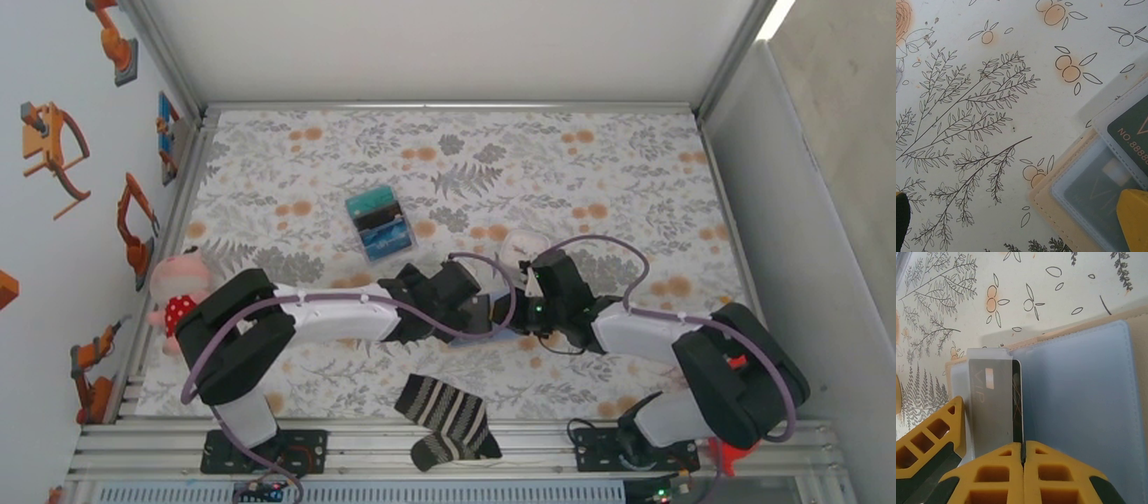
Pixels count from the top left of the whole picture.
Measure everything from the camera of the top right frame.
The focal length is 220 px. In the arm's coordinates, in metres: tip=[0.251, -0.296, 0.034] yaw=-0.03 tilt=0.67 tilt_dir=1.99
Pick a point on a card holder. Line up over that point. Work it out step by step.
Card holder: at (1076, 176)
Going straight down, the gripper lands at: (1029, 191)
Gap right in the image ≈ 0.026 m
Gap up in the image ≈ 0.009 m
Image right, in the arm's axes = (cos(yaw), sin(yaw)) = (cos(-0.03), sin(-0.03)) = (1.000, -0.030)
Image up, in the arm's axes = (-sin(yaw), cos(yaw)) = (0.030, 1.000)
Move = gap right × image right + gap up × image up = 0.026 × (1.000, -0.030) + 0.009 × (0.030, 1.000) = (0.026, 0.008) m
New position = tip + move = (0.251, -0.296) + (0.026, 0.008) = (0.277, -0.288) m
Length of the move = √(0.026² + 0.008²) = 0.027 m
Lined up before the move (within 0.02 m)? 0.027 ≥ 0.02, so no
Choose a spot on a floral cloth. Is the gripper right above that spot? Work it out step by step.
Floral cloth: at (1016, 71)
Going straight down, the gripper lands at: (1029, 191)
Gap right in the image ≈ -0.005 m
Gap up in the image ≈ 0.069 m
Image right, in the arm's axes = (cos(yaw), sin(yaw)) = (cos(-0.03), sin(-0.03)) = (1.000, -0.030)
Image up, in the arm's axes = (-sin(yaw), cos(yaw)) = (0.030, 1.000)
Move = gap right × image right + gap up × image up = -0.005 × (1.000, -0.030) + 0.069 × (0.030, 1.000) = (-0.003, 0.069) m
New position = tip + move = (0.251, -0.296) + (-0.003, 0.069) = (0.248, -0.227) m
Length of the move = √((-0.003)² + 0.069²) = 0.069 m
Lined up (within 0.02 m)? 0.069 ≥ 0.02, so no
